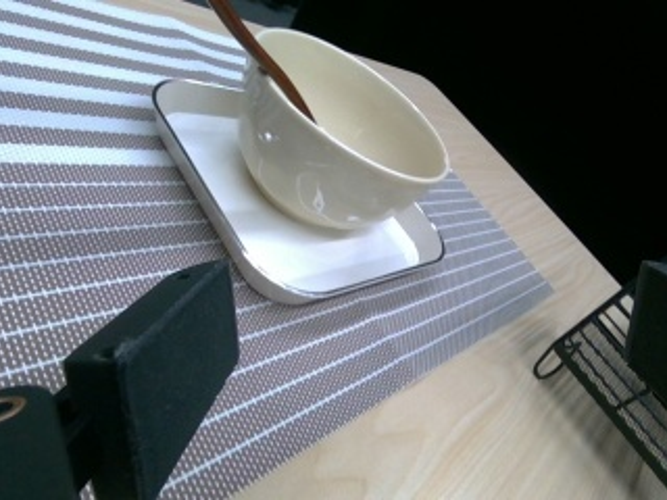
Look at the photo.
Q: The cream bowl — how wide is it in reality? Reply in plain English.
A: The physical width of the cream bowl comes out to 4.1 inches.
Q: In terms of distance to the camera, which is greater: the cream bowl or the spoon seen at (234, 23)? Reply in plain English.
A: From the camera's viewpoint, the farther of the cream bowl and the spoon seen at (234, 23) is the cream bowl.
